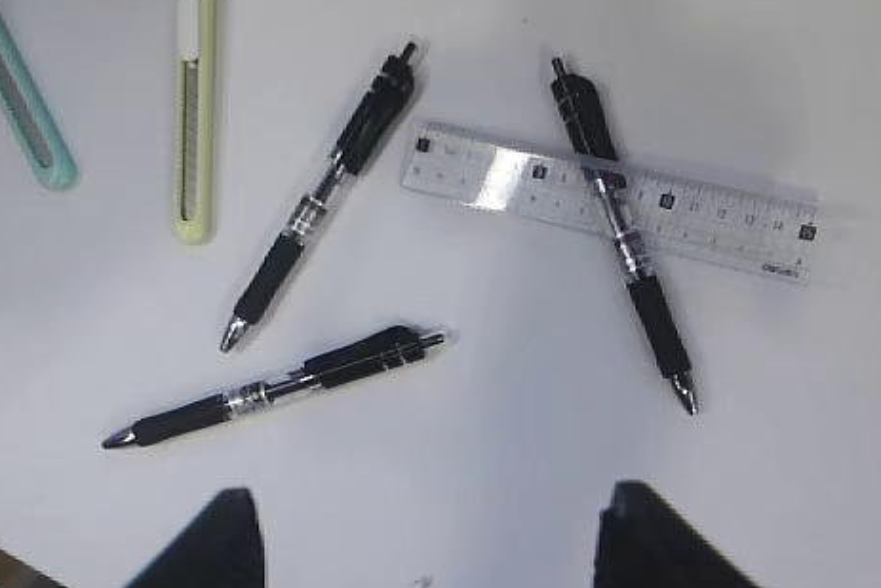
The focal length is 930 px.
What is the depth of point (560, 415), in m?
0.364
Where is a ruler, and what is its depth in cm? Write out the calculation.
Pixel: (744, 227)
Edge pixels: (409, 146), (817, 241)
Span in pixels = sqrt((817 - 409)^2 + (241 - 146)^2) = 419 px
Physical span: about 16.1 cm
Distance = focal length * physical span / span in pixels = 930 * 16.1 / 419 = 35.7 cm
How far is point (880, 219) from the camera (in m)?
0.349
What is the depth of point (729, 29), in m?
0.364
